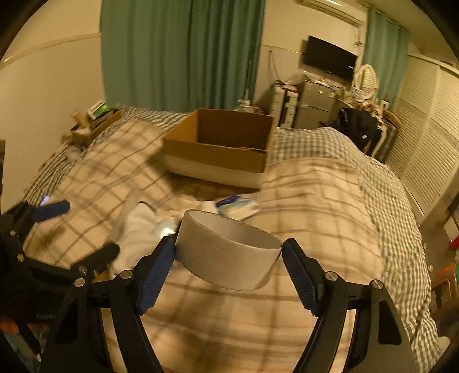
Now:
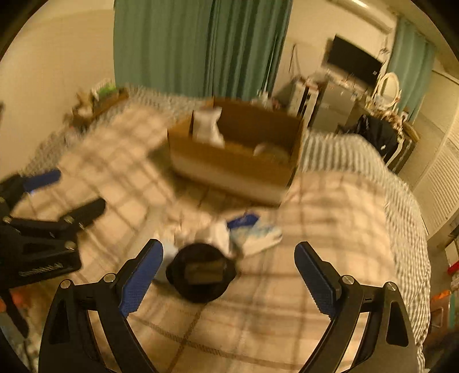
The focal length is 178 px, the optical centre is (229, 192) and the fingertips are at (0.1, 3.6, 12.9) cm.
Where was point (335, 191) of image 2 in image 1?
[307, 173]
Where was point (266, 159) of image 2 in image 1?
[244, 151]
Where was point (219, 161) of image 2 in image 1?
[206, 158]
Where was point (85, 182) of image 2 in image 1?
[95, 184]
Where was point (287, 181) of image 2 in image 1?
[263, 168]
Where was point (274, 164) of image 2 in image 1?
[251, 155]
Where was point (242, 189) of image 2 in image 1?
[227, 179]
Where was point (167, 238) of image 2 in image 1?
[169, 220]
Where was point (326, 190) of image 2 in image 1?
[299, 173]
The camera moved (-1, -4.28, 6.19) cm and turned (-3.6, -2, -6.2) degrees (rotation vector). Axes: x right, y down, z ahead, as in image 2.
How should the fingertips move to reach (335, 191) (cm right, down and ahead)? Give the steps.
Same point in image 1: (307, 173)
Lens distortion: noticeable, but triangulation still works here
With the camera's turn undone = (307, 173) rotated by (3.6, 2, 6.2) degrees = (317, 170)
Shift in y = 170 − 191 = -21 px
Pixels from centre = 170 − 192 = -22 px
Depth = (focal length × move down − pixels from centre × move ahead) / shift = (178 × (-4.28) − (-22) × 6.19) / (-21) = (-761.84 − (-136.18)) / (-21) = -625.66 / (-21) = 29.8 cm
Right of the camera ≈ 20.5 cm
Down from the camera ≈ -0.3 cm
From the fingertips = (right, down, depth) − fingertips = (20.5, -0.3, 29.8) − (0.1, 3.6, 12.9) = (20.4, -3.9, 16.9) cm
Between the fingers? no
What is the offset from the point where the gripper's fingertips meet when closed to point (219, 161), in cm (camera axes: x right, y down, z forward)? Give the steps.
Same point in image 1: (206, 158)
Lens distortion: small
With the camera's turn undone = (206, 158) rotated by (3.6, 2, 6.2) degrees = (216, 144)
Shift in y = 144 − 161 = -17 px
Pixels from centre = 144 − 192 = -48 px
Depth = (focal length × move down − pixels from centre × move ahead) / shift = (178 × (-4.28) − (-48) × 6.19) / (-17) = (-761.84 − (-297.12)) / (-17) = -464.72 / (-17) = 27.3 cm
Right of the camera = (x − centre x) × depth / focal length = (219 − 229) × 27.3 / 178 = -1.5 cm
Down from the camera = (y − centre y) × depth / focal length = (161 − 192) × 27.3 / 178 = -4.8 cm
From the fingertips = (right, down, depth) − fingertips = (-1.5, -4.8, 27.3) − (0.1, 3.6, 12.9) = (-1.6, -8.4, 14.4) cm
Between the fingers? no
